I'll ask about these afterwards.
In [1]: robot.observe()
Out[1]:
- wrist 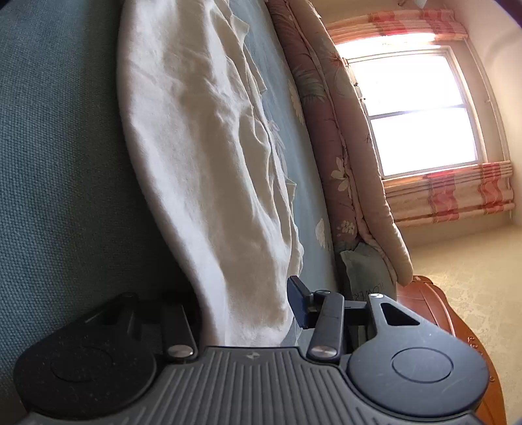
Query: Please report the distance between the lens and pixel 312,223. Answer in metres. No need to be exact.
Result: 0.50 meters
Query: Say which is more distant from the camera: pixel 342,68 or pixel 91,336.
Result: pixel 342,68
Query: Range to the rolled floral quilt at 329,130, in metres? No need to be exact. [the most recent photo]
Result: 0.77 meters
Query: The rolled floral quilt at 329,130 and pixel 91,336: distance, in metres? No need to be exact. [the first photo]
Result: 0.86 meters
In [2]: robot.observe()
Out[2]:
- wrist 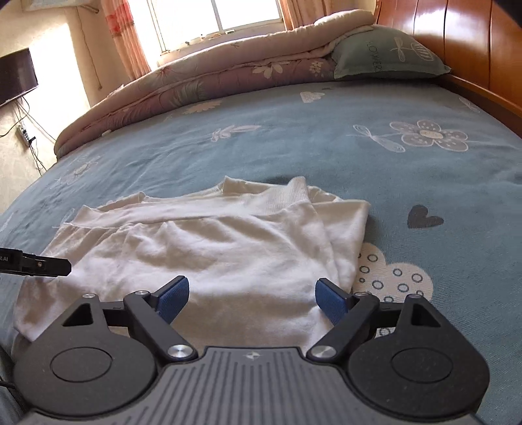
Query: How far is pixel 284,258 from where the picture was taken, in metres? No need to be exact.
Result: 0.19 meters
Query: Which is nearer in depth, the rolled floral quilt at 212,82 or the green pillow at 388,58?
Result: the green pillow
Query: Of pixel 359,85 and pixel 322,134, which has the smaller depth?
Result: pixel 322,134
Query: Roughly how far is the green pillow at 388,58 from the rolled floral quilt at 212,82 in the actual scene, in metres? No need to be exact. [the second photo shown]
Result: 0.67 meters
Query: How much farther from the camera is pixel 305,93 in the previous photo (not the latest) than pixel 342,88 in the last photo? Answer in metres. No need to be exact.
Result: 0.12 meters
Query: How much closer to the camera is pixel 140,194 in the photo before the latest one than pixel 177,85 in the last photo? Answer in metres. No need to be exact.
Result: 0.77 meters
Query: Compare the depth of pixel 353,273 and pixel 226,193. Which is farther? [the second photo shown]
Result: pixel 226,193
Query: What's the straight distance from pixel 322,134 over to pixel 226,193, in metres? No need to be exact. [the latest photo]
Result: 0.21 meters
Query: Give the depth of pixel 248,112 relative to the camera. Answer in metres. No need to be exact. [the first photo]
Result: 0.22 meters
